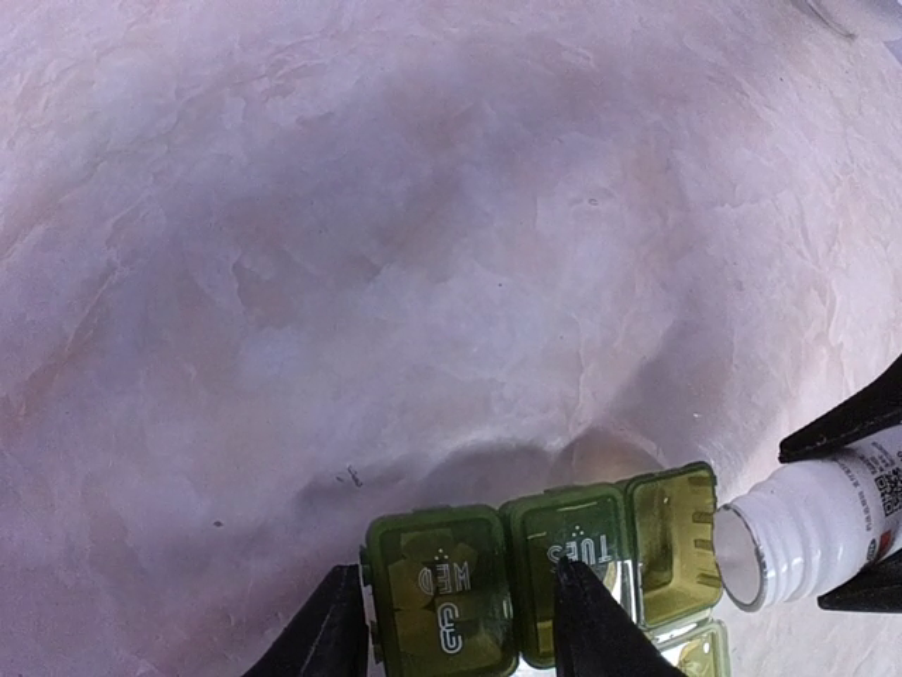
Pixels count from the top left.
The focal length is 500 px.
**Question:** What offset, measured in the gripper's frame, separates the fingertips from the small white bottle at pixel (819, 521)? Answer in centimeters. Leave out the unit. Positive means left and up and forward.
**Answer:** [-7.3, 2.0, -0.9]

